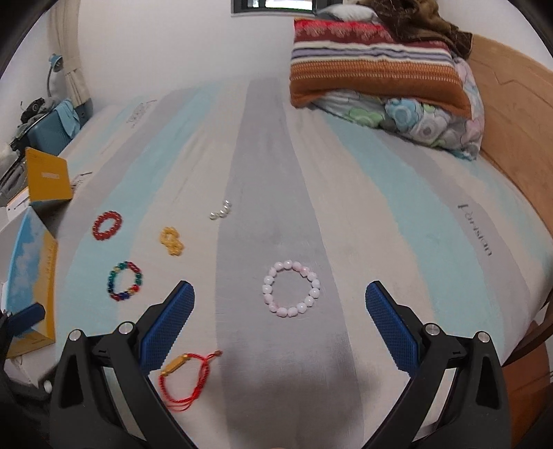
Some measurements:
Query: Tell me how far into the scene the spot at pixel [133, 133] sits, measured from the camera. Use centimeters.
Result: 62 centimeters.
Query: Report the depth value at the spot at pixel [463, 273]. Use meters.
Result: 0.26 meters.
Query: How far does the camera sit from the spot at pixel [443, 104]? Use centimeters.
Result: 45 centimeters.
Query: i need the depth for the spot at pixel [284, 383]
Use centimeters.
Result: 18 centimeters.
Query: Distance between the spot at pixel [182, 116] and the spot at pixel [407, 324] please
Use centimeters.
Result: 88 centimeters.
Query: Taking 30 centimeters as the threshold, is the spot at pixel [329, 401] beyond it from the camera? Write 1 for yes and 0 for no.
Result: 0
